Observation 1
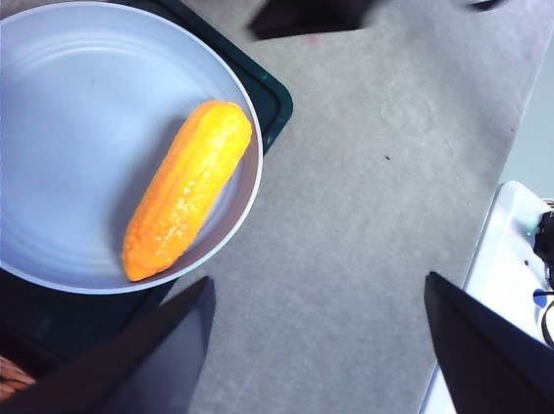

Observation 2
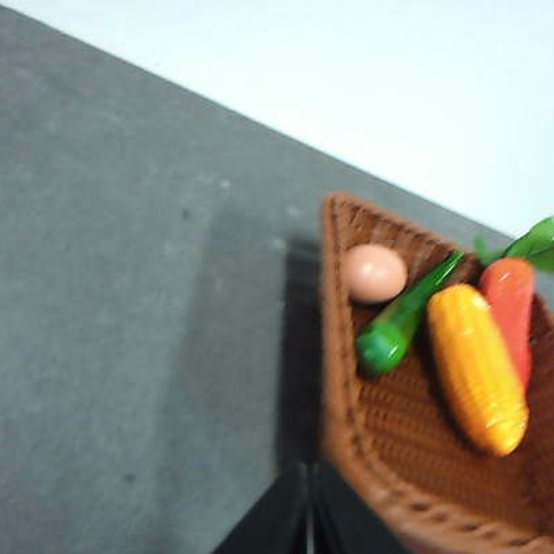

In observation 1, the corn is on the left.
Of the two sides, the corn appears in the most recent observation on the right.
